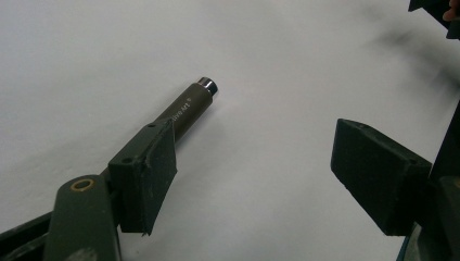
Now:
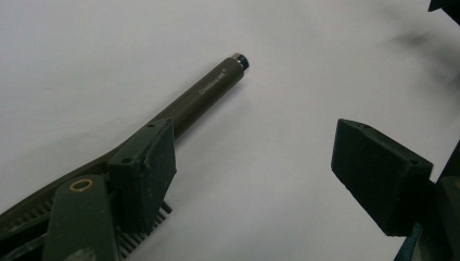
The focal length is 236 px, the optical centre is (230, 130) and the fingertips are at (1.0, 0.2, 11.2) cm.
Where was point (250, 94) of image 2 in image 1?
[223, 117]
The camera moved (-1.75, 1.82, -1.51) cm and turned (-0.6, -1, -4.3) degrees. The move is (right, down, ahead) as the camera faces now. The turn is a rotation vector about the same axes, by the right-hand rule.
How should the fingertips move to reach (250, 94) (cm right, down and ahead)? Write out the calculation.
In image 1: (223, 117)
Lens distortion: small
With the camera's turn undone = (223, 117) rotated by (0.6, 1, 4.3) degrees = (228, 114)
Shift in x = 228 - 250 = -22 px
Pixels from centre = 228 - 230 = -2 px
Depth = (focal length * move right - pixels from centre * move ahead) / shift = (236 * (-1.75) - (-2) * (-1.51)) / (-22) = (-413 - 3.02) / (-22) = -416.02 / (-22) = 18.9 cm
Right of the camera = (x - centre x) * depth / focal length = (250 - 230) * 18.9 / 236 = 1.6 cm
Down from the camera = (y - centre y) * depth / focal length = (94 - 130) * 18.9 / 236 = -2.9 cm
Offset = (right, down, depth) - fingertips = (1.6, -2.9, 18.9) - (1.0, 0.2, 11.2) = (0.6, -3.1, 7.7) cm
Between the fingers? no
